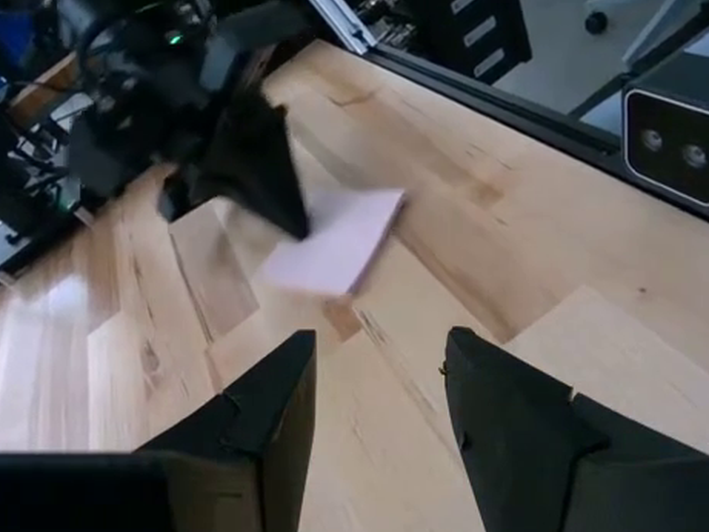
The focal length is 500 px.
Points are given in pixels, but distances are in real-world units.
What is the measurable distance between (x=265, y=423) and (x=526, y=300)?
185mm

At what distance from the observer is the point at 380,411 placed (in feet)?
0.739

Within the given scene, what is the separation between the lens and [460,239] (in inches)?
10.50

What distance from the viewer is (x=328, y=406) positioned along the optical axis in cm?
23.9

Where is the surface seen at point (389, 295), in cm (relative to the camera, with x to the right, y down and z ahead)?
(1.9, 1.6, 26.5)

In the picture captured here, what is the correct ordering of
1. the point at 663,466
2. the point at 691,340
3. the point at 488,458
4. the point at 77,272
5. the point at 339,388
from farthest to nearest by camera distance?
the point at 77,272 > the point at 339,388 > the point at 691,340 > the point at 488,458 > the point at 663,466

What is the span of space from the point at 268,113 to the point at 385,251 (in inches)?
4.42

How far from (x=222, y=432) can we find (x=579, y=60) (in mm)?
1915

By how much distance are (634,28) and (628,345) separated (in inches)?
72.40

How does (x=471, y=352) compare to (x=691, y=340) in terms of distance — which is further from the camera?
(x=691, y=340)

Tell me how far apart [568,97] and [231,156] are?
5.095 ft

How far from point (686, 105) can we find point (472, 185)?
0.120 metres

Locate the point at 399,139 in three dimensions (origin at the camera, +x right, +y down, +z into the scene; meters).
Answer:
(0.031, -0.089, 0.351)

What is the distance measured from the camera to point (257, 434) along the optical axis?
0.061m

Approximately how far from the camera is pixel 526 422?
0.071m

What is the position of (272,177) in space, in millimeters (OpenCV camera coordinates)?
(-51, -55, 310)

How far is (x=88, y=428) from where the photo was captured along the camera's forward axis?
1.029 ft

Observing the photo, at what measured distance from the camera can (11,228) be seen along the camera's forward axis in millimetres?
530

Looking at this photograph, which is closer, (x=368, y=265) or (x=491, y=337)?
(x=491, y=337)

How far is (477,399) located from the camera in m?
0.087

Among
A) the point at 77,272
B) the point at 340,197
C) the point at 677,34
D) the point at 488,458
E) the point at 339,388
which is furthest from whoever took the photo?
the point at 677,34

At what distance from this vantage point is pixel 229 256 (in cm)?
36.0

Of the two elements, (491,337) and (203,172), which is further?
(203,172)
